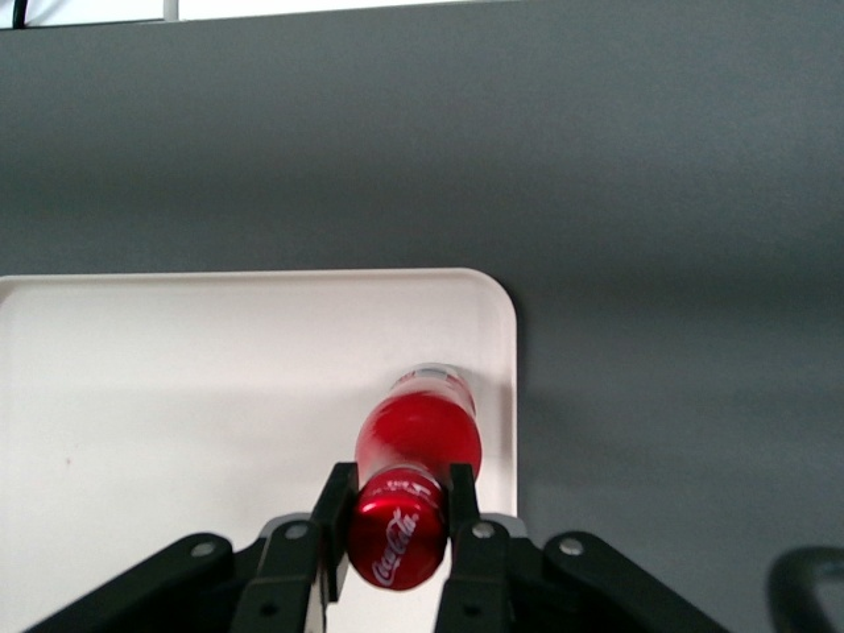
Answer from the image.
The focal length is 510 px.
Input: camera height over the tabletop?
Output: 323 millimetres
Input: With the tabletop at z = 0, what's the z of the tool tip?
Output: 168 millimetres
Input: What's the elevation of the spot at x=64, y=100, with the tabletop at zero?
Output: 0 millimetres
